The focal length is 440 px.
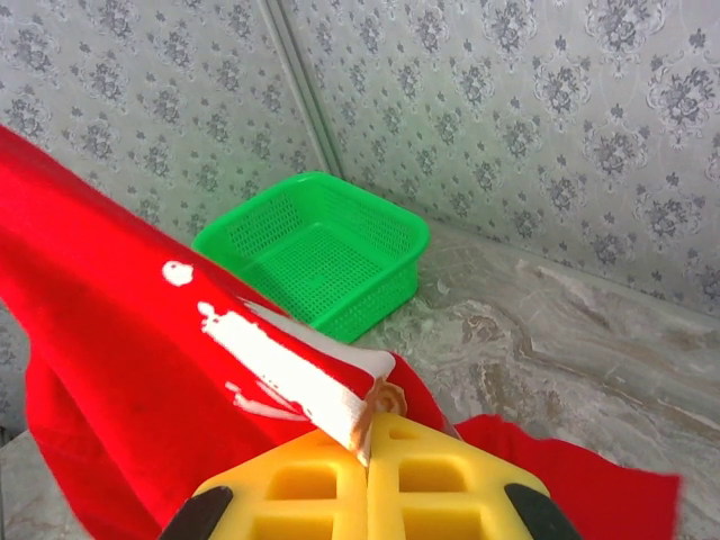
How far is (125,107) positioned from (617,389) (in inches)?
29.12

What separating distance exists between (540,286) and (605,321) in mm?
91

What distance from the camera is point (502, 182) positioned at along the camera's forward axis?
0.60 metres

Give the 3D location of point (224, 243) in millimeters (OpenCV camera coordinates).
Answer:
(-238, -47, 762)

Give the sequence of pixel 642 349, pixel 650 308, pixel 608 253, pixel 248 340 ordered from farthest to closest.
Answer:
1. pixel 608 253
2. pixel 650 308
3. pixel 642 349
4. pixel 248 340

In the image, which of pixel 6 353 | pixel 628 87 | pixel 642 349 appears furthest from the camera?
pixel 6 353

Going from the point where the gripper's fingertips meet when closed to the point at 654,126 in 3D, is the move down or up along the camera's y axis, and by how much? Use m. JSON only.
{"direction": "up", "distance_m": 0.172}

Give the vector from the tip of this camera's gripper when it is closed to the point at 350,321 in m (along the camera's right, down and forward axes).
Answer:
(-0.015, 0.027, 0.452)

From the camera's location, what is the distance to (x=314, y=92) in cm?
81.1

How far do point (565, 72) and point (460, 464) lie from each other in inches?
18.96

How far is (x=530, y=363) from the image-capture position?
487mm

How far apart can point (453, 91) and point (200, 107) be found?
16.23 inches

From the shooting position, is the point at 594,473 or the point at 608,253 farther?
the point at 608,253

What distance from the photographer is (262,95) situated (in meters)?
0.77

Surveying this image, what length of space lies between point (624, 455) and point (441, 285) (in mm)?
300

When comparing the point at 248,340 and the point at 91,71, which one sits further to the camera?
the point at 91,71

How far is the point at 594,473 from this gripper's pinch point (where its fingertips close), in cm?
37.7

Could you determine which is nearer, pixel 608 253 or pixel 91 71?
pixel 608 253

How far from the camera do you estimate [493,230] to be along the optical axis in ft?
2.21

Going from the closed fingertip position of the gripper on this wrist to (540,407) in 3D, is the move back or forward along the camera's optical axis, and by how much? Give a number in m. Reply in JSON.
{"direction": "forward", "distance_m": 0.353}

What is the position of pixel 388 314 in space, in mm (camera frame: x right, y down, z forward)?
(37, 60, 600)

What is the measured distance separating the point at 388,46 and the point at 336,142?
280 millimetres

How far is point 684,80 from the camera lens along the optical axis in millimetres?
372

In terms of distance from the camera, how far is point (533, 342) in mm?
507

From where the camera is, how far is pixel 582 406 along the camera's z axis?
434 mm

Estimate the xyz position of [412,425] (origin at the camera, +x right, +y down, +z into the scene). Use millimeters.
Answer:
(10, 30, 83)

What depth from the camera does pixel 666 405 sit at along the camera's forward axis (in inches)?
16.18
